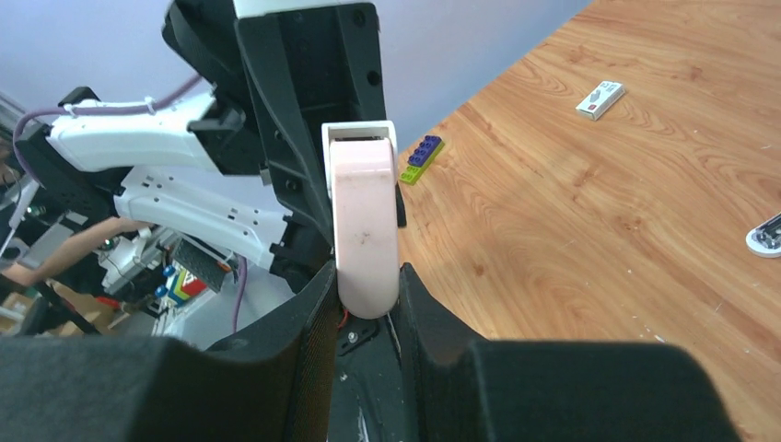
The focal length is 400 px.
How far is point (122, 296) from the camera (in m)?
1.326
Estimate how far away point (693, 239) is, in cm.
36.4
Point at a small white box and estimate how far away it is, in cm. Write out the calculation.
Pixel: (609, 91)
Opposite edges: (584, 115), (617, 83)
Size in pixels = sqrt((617 - 584)^2 + (115 - 83)^2) = 46 px
Real size ≈ 6.0 cm
Distance = focal length * real size / size in pixels = 400 * 6.0 / 46 = 52.2 cm
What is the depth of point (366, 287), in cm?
13.5
